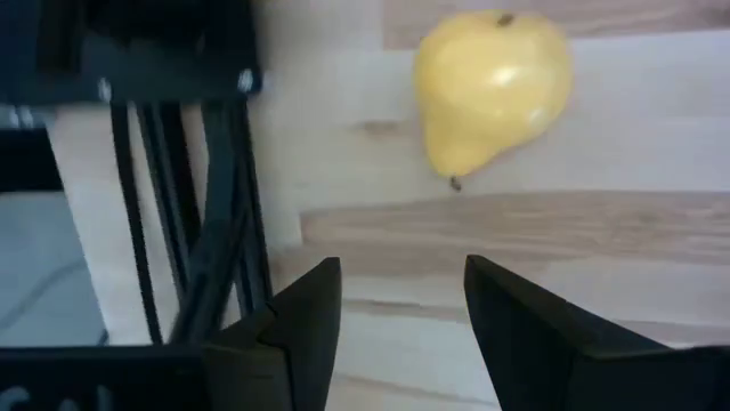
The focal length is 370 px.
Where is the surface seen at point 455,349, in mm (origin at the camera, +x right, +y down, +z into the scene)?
(68, 110, 288)

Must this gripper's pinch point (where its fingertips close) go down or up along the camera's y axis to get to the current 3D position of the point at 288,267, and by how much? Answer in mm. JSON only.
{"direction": "down", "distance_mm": 28}

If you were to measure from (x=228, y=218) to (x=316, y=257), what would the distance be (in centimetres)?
7.4

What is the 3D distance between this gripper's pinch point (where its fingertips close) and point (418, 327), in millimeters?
195

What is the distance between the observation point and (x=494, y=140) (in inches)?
7.50

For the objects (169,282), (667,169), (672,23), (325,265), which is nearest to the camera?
(325,265)

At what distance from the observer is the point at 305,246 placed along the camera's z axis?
289 millimetres

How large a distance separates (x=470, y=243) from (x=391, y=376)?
13.7cm

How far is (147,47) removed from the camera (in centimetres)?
20.8

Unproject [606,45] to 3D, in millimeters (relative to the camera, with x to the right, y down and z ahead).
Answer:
(134, -92, 205)

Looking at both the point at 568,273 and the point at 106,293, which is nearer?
the point at 568,273

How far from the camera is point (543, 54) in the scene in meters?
0.17

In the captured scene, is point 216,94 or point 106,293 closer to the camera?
point 216,94

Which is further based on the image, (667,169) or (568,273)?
(568,273)

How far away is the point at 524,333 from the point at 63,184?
1.319 ft

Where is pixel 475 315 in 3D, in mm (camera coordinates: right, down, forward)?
(28, 28, 98)

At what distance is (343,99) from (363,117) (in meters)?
0.02

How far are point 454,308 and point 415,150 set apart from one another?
12.2 cm

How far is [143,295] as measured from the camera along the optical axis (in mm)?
324

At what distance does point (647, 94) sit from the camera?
0.21 meters

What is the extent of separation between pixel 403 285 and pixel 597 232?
13.6cm

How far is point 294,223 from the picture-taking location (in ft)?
0.93

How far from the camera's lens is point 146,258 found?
322mm

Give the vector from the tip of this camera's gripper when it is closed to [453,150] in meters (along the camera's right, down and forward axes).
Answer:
(0.037, -0.052, 0.095)

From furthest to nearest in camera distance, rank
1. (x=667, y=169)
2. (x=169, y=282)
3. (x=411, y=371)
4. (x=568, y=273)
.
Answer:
(x=169, y=282), (x=411, y=371), (x=568, y=273), (x=667, y=169)

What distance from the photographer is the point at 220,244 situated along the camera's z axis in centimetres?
24.5

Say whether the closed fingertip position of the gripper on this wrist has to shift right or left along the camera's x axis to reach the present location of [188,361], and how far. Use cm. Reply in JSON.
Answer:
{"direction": "left", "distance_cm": 2.8}
